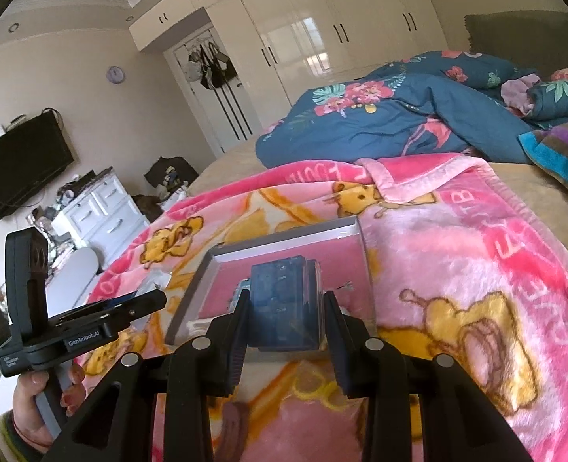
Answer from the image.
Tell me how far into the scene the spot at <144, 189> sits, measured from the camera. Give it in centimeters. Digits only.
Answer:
209
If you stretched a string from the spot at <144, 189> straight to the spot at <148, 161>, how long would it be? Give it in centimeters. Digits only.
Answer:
32
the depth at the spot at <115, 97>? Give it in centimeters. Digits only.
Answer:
174
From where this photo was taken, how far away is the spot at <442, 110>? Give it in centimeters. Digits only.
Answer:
43
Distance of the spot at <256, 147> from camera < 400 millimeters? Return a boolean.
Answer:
False
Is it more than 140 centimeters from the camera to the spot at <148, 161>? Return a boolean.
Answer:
True
